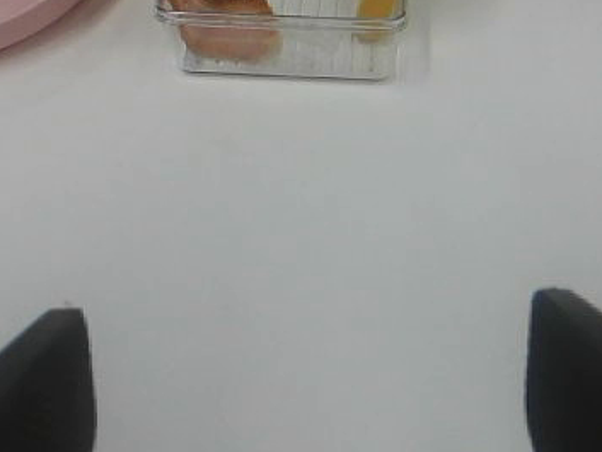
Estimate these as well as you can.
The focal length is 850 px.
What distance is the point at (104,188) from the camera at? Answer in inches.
17.0 in
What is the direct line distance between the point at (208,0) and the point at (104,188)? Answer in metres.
0.120 m
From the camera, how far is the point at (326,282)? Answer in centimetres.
39.9 cm
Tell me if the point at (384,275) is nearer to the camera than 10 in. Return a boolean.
false
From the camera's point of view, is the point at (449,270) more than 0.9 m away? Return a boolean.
false
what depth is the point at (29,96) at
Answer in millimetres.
468 mm
